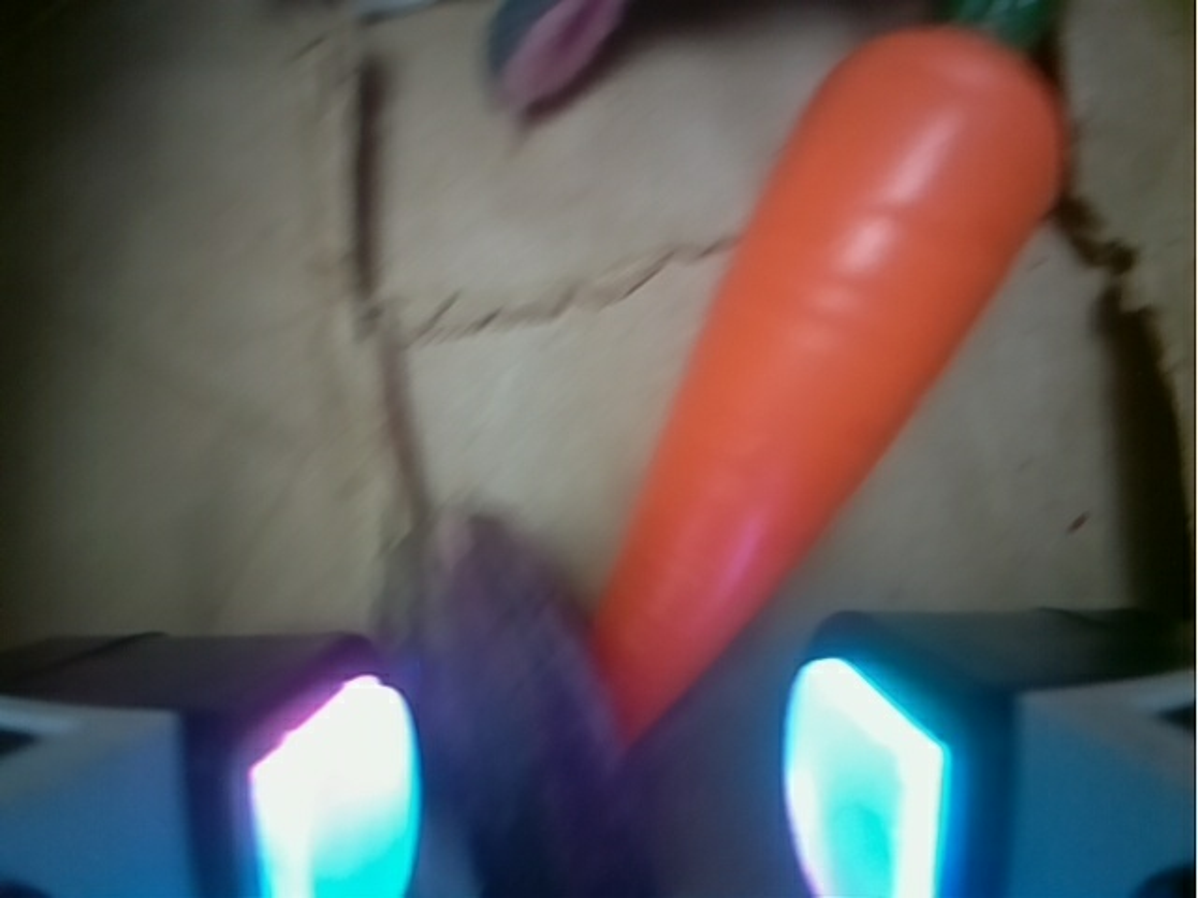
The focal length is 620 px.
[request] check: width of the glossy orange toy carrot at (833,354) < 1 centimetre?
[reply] no
